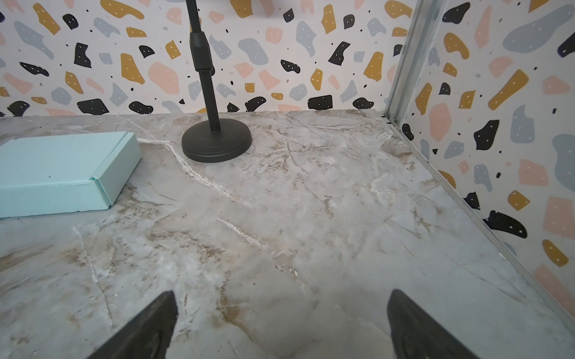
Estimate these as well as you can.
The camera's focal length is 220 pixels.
1. Compare the depth of point 477,175 and point 157,330. Which is farther?
point 477,175
2. distance camera point 369,246
23.0 cm
3. Would point 144,192 be more than 15 cm from the camera in this shot? Reply YES or NO.
YES
4. What's the depth to point 240,24?
39.8 cm
5. Point 322,319 — depth?
17.8 cm
6. Please give distance of point 144,192 from point 369,246.
28.3 cm
7. Give the 3D distance separating point 478,53 and point 477,175.
17.1 cm
8. distance from camera to point 478,53?
33.0 cm
